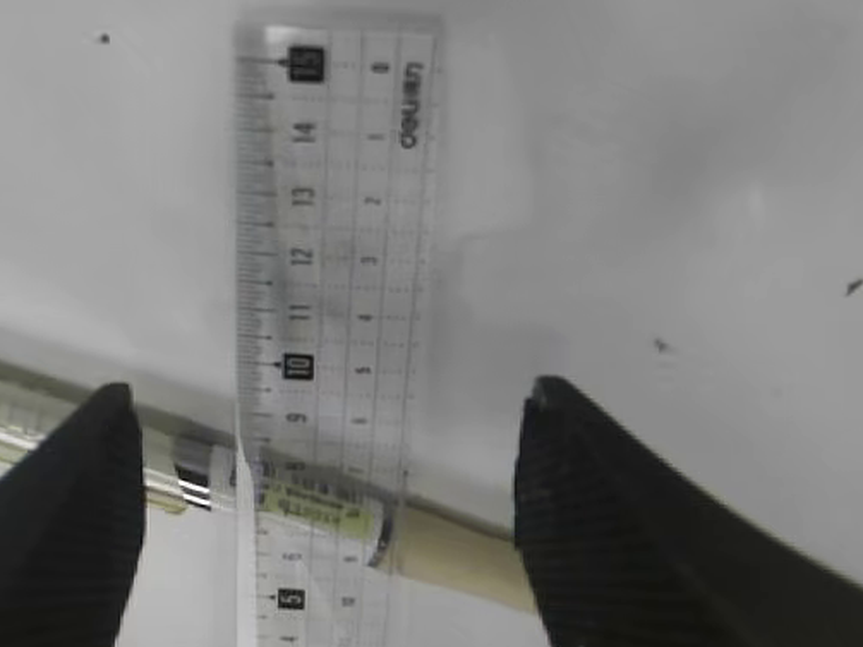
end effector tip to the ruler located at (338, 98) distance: 0.045 m
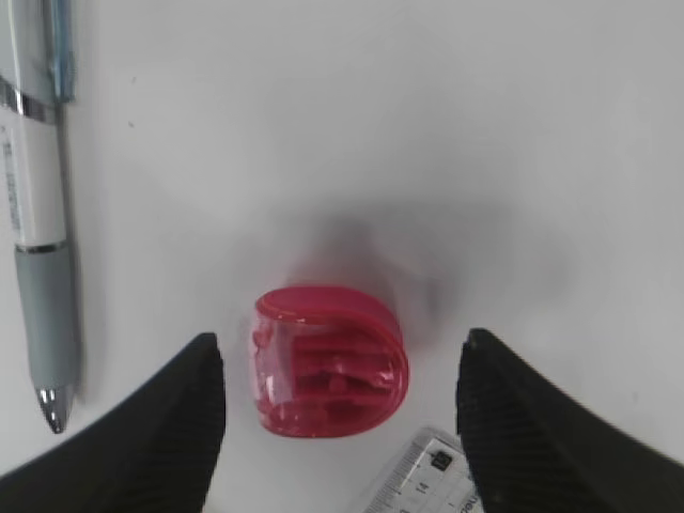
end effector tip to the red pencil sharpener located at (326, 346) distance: 0.009 m
